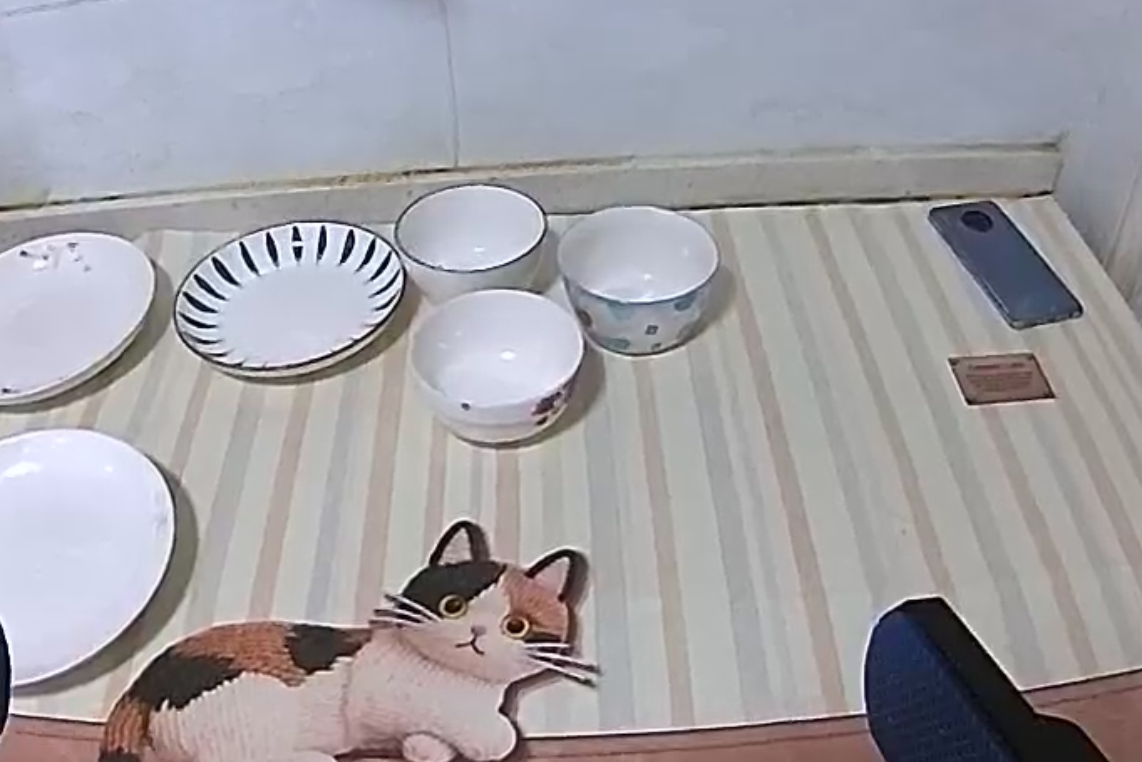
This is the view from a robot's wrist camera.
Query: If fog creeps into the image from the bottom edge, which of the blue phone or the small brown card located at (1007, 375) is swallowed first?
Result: The small brown card.
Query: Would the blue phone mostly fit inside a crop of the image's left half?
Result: No.
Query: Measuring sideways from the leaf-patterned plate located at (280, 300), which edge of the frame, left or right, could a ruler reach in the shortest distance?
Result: Left.
